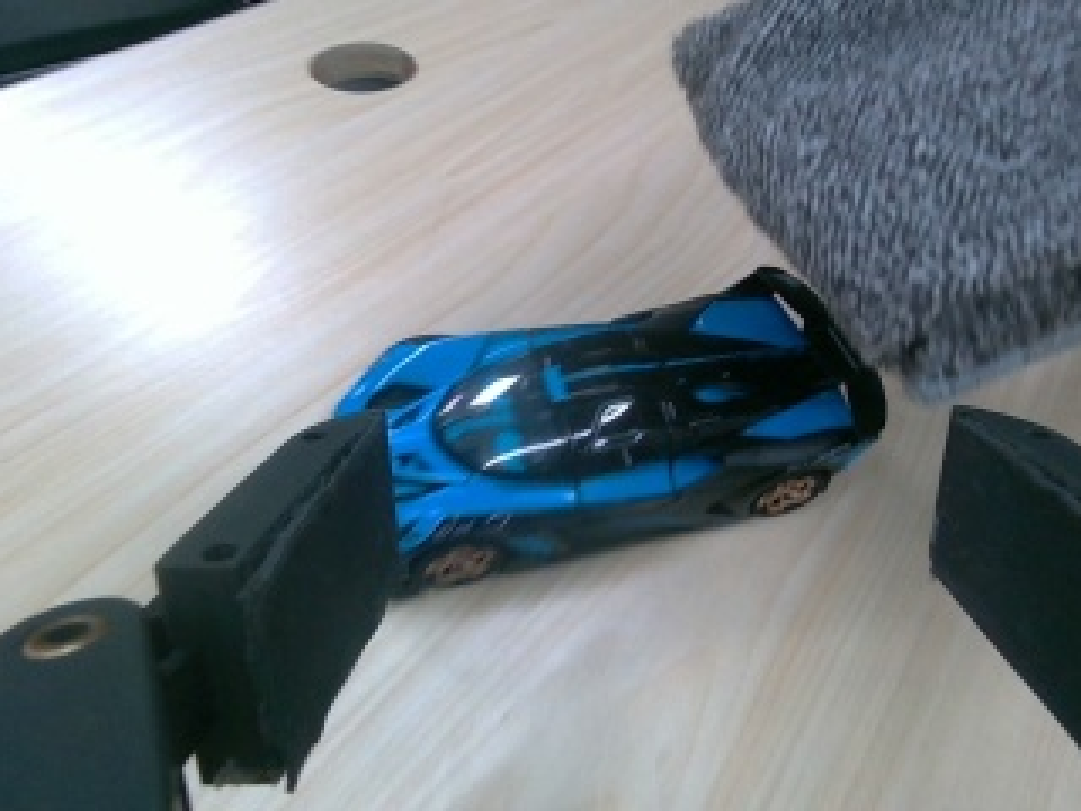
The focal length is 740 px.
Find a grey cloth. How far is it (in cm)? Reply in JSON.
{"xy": [944, 136], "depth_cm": 14.9}
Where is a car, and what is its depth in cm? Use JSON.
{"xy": [677, 417], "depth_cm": 18.7}
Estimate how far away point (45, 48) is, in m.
0.763
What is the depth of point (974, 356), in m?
0.137
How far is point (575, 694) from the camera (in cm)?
17.2
